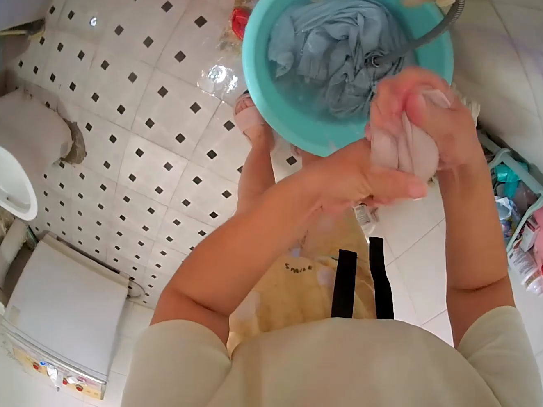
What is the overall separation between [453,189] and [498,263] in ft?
0.359

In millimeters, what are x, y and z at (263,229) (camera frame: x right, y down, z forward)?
(-8, 27, 255)

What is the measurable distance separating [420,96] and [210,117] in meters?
0.866

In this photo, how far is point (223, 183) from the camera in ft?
3.650

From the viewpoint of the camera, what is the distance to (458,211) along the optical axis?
0.216 m

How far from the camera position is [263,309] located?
377 mm

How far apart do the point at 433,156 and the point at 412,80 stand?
67 millimetres

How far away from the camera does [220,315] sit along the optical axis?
0.270 m

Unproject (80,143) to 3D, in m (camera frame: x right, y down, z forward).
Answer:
(-0.908, -0.293, 0.914)

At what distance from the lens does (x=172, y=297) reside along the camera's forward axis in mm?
243

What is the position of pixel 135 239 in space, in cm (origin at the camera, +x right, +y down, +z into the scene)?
(-79.4, 19.7, 129.7)

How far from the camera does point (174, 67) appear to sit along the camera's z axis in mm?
780

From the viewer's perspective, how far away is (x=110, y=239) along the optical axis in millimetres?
1297

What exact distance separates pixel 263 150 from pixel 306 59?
0.437 metres

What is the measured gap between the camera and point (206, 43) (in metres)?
0.727

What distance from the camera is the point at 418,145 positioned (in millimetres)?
175
